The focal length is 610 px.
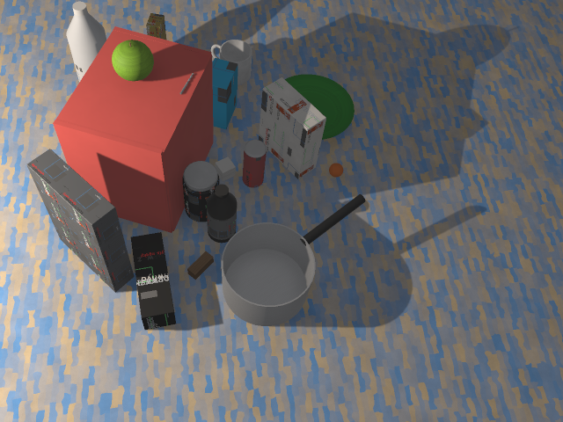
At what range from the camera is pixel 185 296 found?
1.370m

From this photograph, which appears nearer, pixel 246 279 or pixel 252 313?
pixel 252 313

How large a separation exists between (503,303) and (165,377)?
2.563ft

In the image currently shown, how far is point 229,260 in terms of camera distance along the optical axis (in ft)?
4.547

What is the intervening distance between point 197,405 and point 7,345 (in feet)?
1.369

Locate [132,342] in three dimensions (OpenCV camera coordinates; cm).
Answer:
(-31.6, 27.9, 130.5)

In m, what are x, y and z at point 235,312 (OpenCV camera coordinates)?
(-0.101, 0.223, 1.347)

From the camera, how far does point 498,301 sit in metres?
1.428

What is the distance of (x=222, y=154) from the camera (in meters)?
1.586

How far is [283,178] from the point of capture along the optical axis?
1563 mm

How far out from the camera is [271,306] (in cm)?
125.1

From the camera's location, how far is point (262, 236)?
1396 mm

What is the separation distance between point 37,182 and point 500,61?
1.372 m

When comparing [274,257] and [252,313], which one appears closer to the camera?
[252,313]

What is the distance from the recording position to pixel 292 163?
1540 mm

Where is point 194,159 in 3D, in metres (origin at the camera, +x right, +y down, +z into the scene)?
(-0.205, -0.122, 1.458)

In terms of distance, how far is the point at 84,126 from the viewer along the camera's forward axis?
121.1cm

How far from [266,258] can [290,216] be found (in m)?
0.131

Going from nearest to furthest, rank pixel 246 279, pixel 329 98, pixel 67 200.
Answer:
pixel 67 200, pixel 246 279, pixel 329 98

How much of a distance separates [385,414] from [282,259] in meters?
0.408

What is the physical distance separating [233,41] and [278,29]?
0.708 feet

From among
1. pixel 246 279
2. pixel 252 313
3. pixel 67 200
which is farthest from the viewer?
pixel 246 279

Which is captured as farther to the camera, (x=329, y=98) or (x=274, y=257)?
(x=329, y=98)
